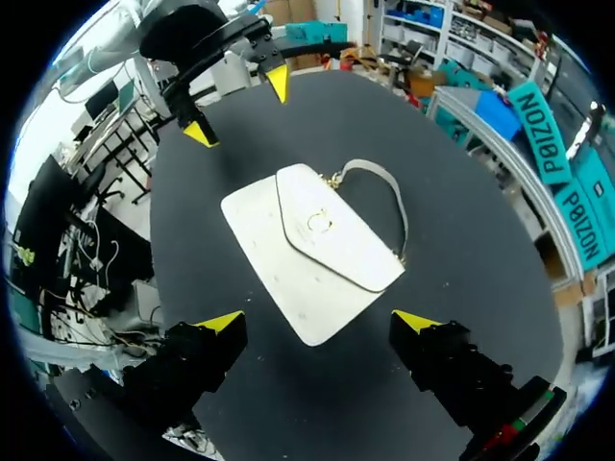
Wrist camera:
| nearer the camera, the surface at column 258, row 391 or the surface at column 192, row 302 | The surface at column 258, row 391 |
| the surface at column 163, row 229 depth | 28.4 cm |
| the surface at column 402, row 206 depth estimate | 28.7 cm |
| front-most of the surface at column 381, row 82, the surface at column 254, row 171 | The surface at column 254, row 171 |
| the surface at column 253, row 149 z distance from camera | 35.6 cm |
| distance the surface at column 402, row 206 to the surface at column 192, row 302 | 33.5 cm |
